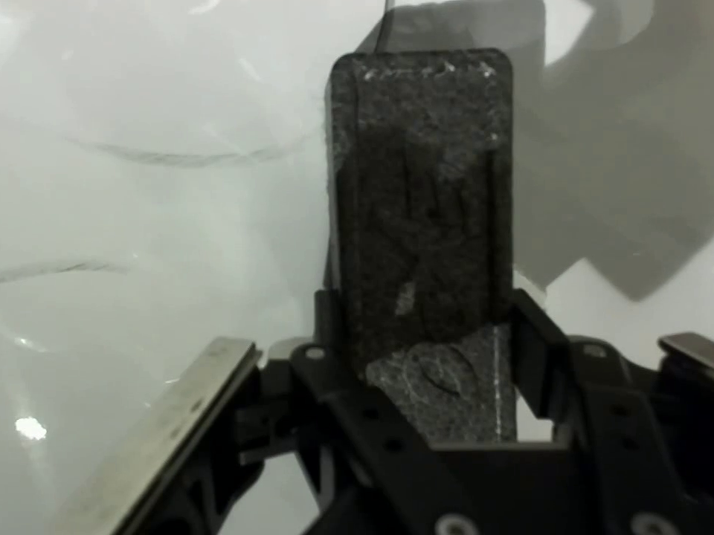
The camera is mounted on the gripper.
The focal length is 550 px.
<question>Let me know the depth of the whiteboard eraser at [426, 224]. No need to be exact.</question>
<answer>around 157 millimeters</answer>
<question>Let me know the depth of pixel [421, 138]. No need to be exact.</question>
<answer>around 154 millimeters</answer>
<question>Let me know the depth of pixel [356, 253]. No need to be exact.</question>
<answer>around 156 millimeters</answer>
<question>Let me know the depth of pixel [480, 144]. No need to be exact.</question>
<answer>around 155 millimeters</answer>
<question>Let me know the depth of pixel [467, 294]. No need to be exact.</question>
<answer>around 160 millimeters</answer>
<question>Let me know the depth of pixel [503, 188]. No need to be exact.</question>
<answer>around 156 millimeters</answer>
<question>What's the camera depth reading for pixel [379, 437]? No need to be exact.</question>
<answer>around 90 millimeters</answer>
